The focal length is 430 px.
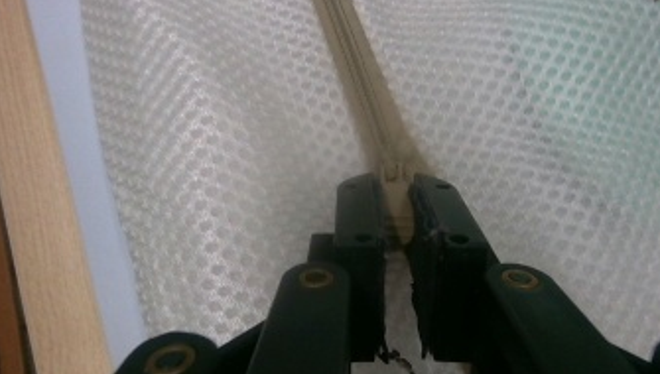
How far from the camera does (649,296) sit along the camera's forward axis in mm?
119

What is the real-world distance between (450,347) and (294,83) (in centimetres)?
9.3

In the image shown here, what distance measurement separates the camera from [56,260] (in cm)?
13.4

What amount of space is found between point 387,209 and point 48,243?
0.108 meters

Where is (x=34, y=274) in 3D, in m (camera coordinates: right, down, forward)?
(-0.090, 0.027, 0.134)

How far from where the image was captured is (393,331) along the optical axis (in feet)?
0.306

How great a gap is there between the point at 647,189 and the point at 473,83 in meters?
0.060

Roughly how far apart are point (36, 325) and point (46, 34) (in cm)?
9.0

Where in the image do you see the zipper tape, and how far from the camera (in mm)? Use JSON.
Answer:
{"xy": [347, 46], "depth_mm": 139}

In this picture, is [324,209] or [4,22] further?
[4,22]

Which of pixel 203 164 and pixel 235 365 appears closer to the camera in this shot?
pixel 235 365

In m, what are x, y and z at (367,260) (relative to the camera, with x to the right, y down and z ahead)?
(0.007, 0.013, 0.075)

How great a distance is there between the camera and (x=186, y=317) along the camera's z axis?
0.384ft

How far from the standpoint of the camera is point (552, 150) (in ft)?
0.410

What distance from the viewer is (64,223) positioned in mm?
137

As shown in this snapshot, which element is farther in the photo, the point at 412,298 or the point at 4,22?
the point at 4,22

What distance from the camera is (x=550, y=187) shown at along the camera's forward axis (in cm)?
12.4

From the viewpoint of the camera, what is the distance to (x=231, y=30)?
14.1 centimetres
